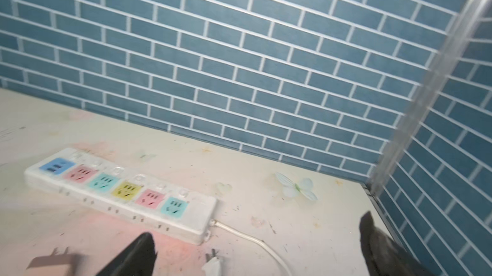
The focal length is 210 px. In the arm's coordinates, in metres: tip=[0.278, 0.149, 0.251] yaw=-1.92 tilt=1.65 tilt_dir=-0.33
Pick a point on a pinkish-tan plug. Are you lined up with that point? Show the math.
Pinkish-tan plug: at (49, 275)
Going straight down, the gripper lands: below the picture
Error right in the picture ≈ -0.194 m
Error up in the picture ≈ 0.092 m
Picture right, in the arm's axes = (cos(yaw), sin(yaw)) = (cos(-1.92), sin(-1.92)) = (-0.342, -0.940)
Picture up, in the arm's axes = (-sin(yaw), cos(yaw)) = (0.940, -0.342)
Move = error right * picture right + error up * picture up = -0.194 * (-0.342, -0.940) + 0.092 * (0.940, -0.342) = (0.153, 0.151) m
Goal = tip + move = (0.278, 0.149) + (0.153, 0.151) = (0.431, 0.300) m
Length of the move = sqrt(0.153^2 + 0.151^2) = 0.215 m
Lined up (within 0.02 m)? 0.215 >= 0.02, so no
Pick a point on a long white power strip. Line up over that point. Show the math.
Long white power strip: at (198, 216)
Going straight down, the gripper lands: below the picture
Error right in the picture ≈ -0.049 m
Error up in the picture ≈ 0.202 m
Picture right, in the arm's axes = (cos(yaw), sin(yaw)) = (cos(-1.92), sin(-1.92)) = (-0.342, -0.940)
Picture up, in the arm's axes = (-sin(yaw), cos(yaw)) = (0.940, -0.342)
Move = error right * picture right + error up * picture up = -0.049 * (-0.342, -0.940) + 0.202 * (0.940, -0.342) = (0.207, -0.023) m
Goal = tip + move = (0.278, 0.149) + (0.207, -0.023) = (0.485, 0.126) m
Length of the move = sqrt(0.207^2 + (-0.023)^2) = 0.208 m
Lined up to begin with (within 0.02 m)? 0.208 >= 0.02, so no
